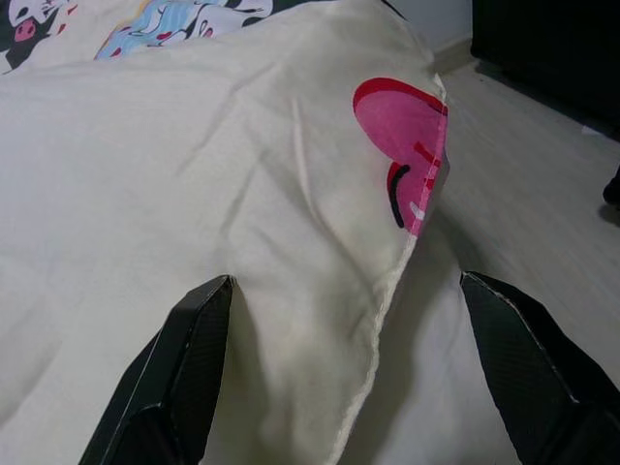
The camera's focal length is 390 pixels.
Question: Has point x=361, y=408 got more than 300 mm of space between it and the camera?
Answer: Nope.

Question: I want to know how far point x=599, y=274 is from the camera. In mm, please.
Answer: 585

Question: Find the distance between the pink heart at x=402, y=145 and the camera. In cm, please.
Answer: 15.4

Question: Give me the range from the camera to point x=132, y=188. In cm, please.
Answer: 13.5

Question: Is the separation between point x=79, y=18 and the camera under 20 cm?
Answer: Nope.

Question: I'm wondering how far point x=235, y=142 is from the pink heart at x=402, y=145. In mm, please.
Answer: 64

